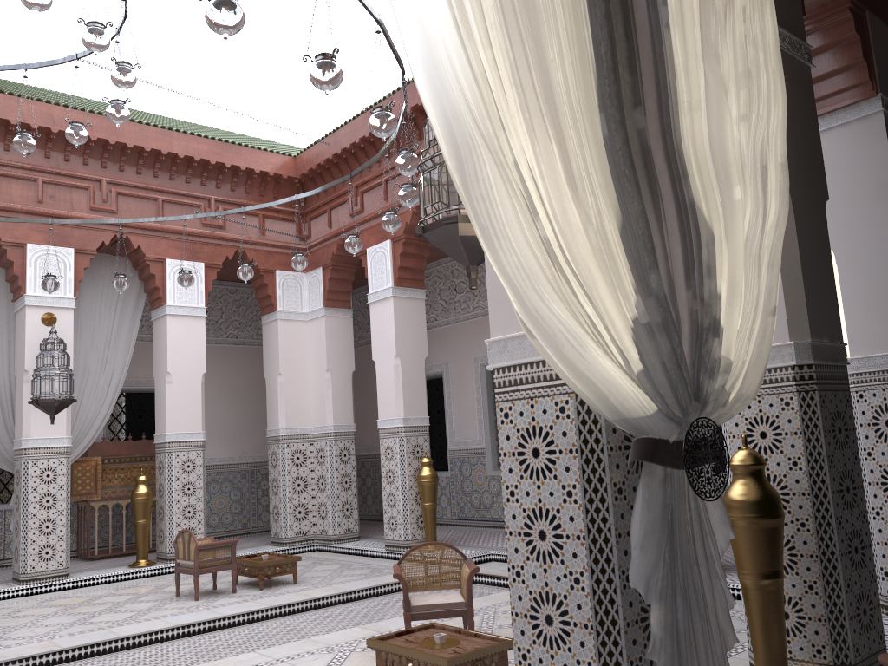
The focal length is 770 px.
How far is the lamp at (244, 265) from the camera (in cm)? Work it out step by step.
Edge pixels: (244, 212), (239, 279)
Real span: about 31.7 cm
Span in pixels = sqrt((244 - 239)^2 + (279 - 212)^2) = 67 px
Distance = focal length * real span / span in pixels = 770 * 31.7 / 67 = 364.3 cm
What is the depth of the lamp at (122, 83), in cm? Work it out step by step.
Edge pixels: (128, 61), (116, 126)
Real span: about 23.4 cm
Span in pixels = sqrt((128 - 116)^2 + (126 - 61)^2) = 66 px
Distance = focal length * real span / span in pixels = 770 * 23.4 / 66 = 273.0 cm
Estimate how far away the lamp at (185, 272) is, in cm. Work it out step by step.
Edge pixels: (185, 219), (185, 288)
Real span: about 33.4 cm
Span in pixels = 288 - 219 = 69 px
Distance = focal length * real span / span in pixels = 770 * 33.4 / 69 = 372.7 cm
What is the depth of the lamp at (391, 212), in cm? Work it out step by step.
Edge pixels: (385, 153), (395, 232)
Real span: about 30.9 cm
Span in pixels = sqrt((395 - 385)^2 + (232 - 153)^2) = 80 px
Distance = focal length * real span / span in pixels = 770 * 30.9 / 80 = 297.4 cm
